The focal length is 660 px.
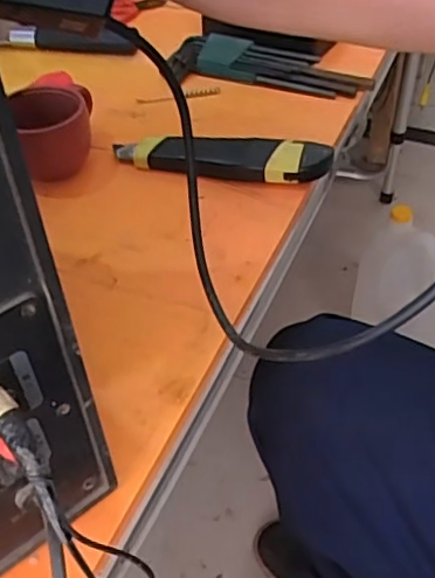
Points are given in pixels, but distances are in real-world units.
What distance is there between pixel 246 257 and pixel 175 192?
88 millimetres

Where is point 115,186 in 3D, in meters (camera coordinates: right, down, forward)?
(-0.075, -0.074, 0.486)

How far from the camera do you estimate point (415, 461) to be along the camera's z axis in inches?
15.19

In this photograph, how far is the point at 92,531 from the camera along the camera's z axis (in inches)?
11.48

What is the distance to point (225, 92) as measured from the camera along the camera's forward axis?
22.52 inches

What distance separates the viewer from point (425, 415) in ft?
1.331

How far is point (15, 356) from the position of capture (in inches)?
8.65

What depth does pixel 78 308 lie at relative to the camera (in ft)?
1.284

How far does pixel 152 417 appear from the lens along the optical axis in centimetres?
33.7

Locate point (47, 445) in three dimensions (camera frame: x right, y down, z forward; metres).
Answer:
(-0.066, 0.062, 0.253)

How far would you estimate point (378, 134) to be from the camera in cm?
128.5

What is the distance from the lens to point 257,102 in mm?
565

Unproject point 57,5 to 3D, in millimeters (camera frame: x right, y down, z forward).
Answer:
(-62, -110, 264)

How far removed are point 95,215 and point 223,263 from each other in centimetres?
10.2
